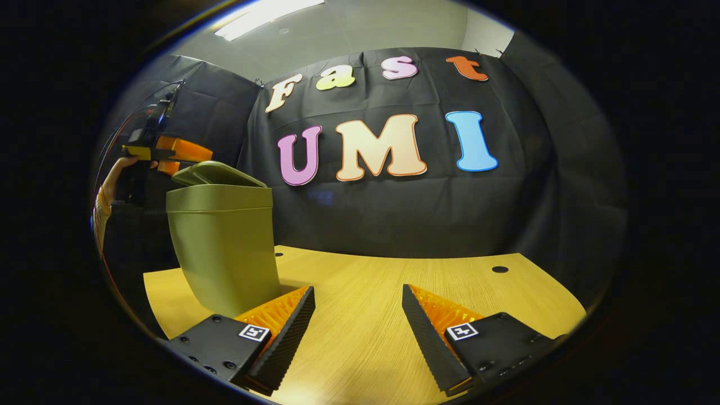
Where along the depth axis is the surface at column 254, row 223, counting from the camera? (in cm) Approximately 30.6 cm
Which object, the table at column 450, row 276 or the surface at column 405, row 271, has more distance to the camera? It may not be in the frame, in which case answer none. The surface at column 405, row 271
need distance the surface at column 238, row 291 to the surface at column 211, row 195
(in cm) Approximately 19.4 cm
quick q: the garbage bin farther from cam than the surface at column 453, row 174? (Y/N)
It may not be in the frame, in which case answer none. N
